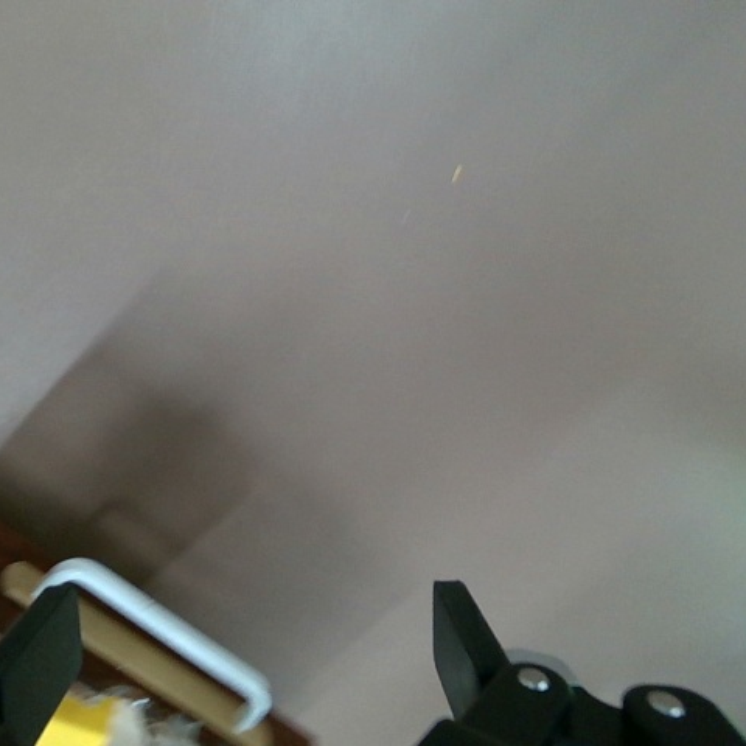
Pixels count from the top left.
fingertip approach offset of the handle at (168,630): 0.186 metres
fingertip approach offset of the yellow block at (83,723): 0.178 metres
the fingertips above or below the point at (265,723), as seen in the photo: above
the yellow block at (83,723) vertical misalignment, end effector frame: down 0.172 metres
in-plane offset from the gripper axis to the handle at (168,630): left 0.064 metres, down 0.116 metres
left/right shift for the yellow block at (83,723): left 0.116 metres
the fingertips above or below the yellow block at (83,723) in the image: above
